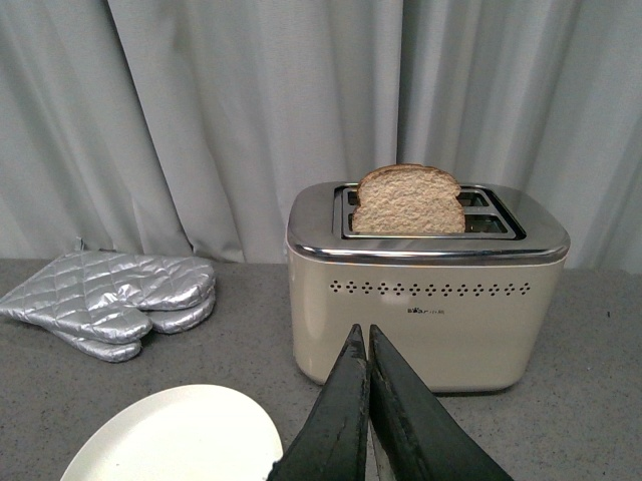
- what's the real distance the bread at column 410, row 200 to pixel column 594, row 314
Answer in cm. Round it. Answer in a sentence.
- From the bread at column 410, row 200 to pixel column 594, row 314 it is 36cm.
- What's the depth of the beige toaster at column 426, row 291 in this frame (cm)? Round it. Answer in a sentence.
- The photo places the beige toaster at column 426, row 291 at a depth of 34cm.
